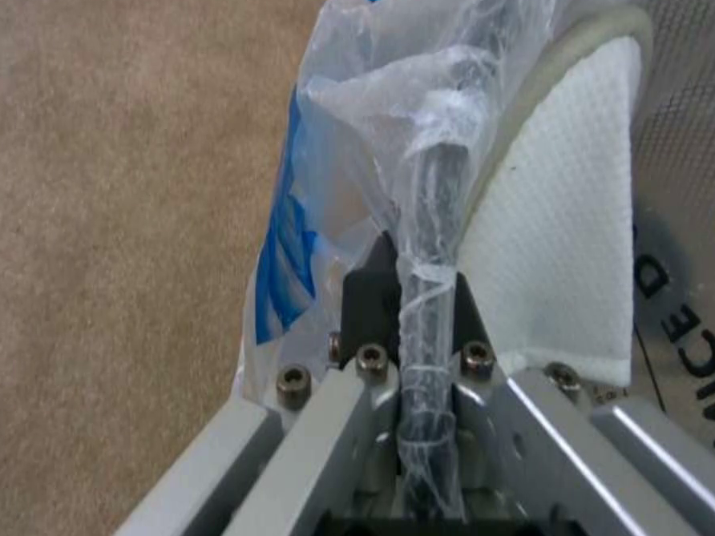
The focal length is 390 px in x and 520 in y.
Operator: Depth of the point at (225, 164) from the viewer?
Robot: 47.8 cm.
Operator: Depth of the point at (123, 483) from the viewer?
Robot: 31.0 cm.
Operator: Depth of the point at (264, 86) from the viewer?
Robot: 56.1 cm.
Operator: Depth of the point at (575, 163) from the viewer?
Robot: 14.2 cm.
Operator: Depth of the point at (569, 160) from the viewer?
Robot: 14.2 cm.
